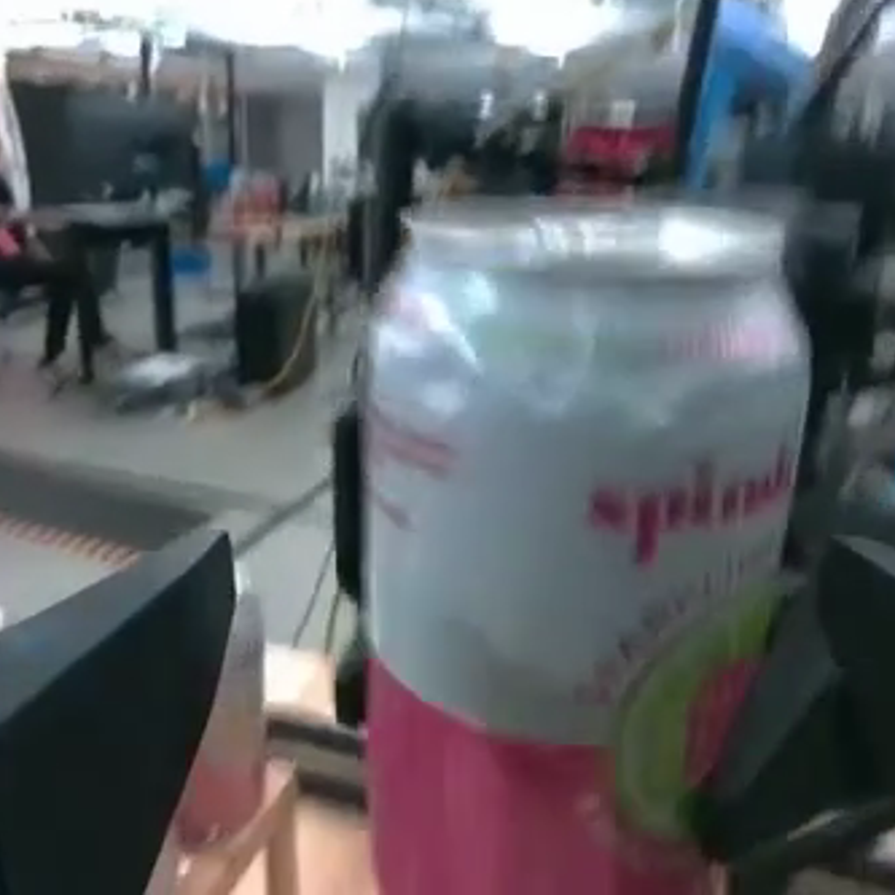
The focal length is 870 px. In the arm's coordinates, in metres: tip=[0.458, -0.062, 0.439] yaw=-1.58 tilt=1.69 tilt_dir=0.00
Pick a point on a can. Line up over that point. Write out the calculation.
Can: at (579, 495)
Where the gripper would land: (531, 571)
Error right in the picture ≈ 0.004 m
Error up in the picture ≈ -0.004 m
Picture right, in the arm's axes = (cos(yaw), sin(yaw)) = (cos(-1.58), sin(-1.58)) = (-0.009, -1.000)
Picture up, in the arm's axes = (-sin(yaw), cos(yaw)) = (1.000, -0.009)
Move = error right * picture right + error up * picture up = 0.004 * (-0.009, -1.000) + (-0.004) * (1.000, -0.009) = (-0.004, -0.004) m
New position = tip + move = (0.458, -0.062) + (-0.004, -0.004) = (0.454, -0.066) m
Distance to move = sqrt((-0.004)^2 + (-0.004)^2) = 0.006 m
Lined up before the move (within 0.02 m)? 0.006 < 0.02, so yes
